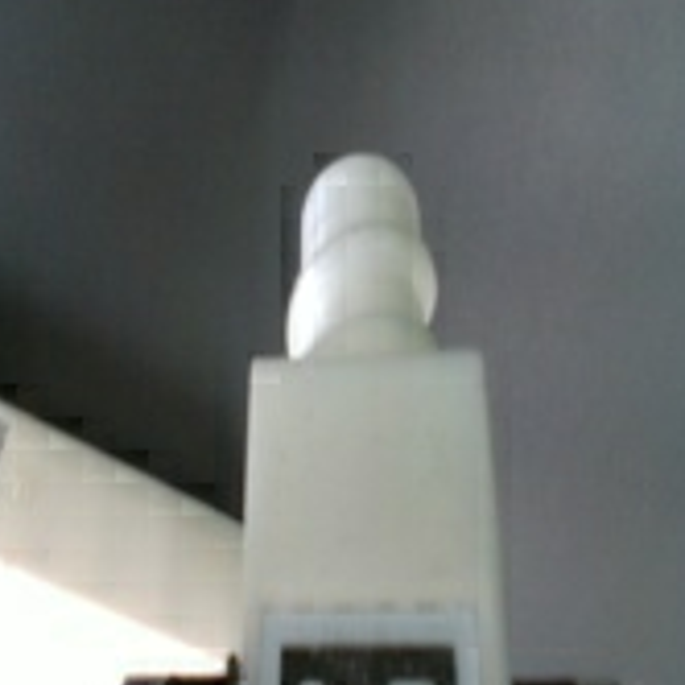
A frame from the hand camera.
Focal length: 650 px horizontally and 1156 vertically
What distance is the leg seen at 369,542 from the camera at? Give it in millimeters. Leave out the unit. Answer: 72
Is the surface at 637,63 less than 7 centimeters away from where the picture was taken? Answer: No.
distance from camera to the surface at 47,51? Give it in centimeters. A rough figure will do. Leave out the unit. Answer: 14
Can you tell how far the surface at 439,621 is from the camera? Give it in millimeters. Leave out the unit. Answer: 70
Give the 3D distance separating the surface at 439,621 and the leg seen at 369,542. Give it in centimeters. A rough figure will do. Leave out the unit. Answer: 1
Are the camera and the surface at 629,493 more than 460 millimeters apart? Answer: No.
